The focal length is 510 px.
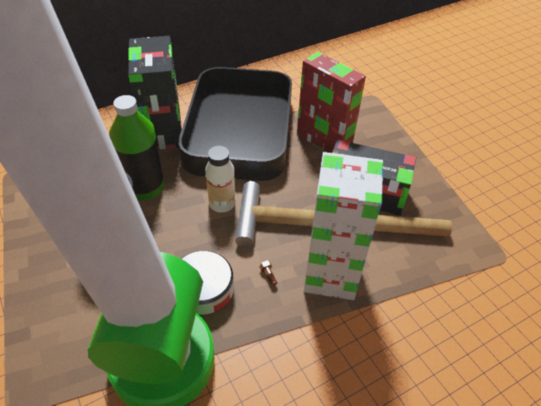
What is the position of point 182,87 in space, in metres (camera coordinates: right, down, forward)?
(-0.177, -0.231, 1.011)

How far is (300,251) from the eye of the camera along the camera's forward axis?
2.450ft

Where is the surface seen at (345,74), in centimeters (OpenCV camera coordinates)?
(11.6, -20.0, 78.5)

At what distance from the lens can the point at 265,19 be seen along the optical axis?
124.4 centimetres

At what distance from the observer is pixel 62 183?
345mm

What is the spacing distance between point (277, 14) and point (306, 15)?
0.09 metres

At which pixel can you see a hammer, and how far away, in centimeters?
[306,219], 76.1 centimeters

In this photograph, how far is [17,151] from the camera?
1.051 feet

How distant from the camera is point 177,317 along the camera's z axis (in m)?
0.51

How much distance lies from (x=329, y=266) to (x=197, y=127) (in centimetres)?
41.1

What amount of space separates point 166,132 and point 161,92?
0.08 m

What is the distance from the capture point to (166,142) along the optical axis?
0.88 meters

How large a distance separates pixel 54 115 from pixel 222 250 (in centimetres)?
45.3

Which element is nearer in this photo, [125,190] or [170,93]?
[125,190]

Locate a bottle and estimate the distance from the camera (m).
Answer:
(137, 148), 0.725 m

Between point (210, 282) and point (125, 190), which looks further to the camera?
point (210, 282)

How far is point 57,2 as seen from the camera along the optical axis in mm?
971

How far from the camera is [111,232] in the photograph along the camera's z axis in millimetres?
394

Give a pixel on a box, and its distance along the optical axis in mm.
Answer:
(343, 223), 580 mm
